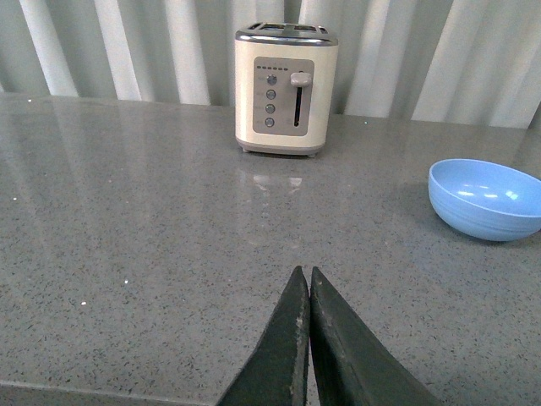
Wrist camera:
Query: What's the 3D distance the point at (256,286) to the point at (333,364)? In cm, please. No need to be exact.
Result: I'd say 24 centimetres.
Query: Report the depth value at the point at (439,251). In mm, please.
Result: Roughly 363 millimetres.
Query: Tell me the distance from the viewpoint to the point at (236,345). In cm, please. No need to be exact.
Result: Approximately 25 centimetres.
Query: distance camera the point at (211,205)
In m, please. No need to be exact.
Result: 0.42 metres or so.
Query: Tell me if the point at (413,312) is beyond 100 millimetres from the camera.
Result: Yes
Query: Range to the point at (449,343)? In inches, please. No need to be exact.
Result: 10 inches.
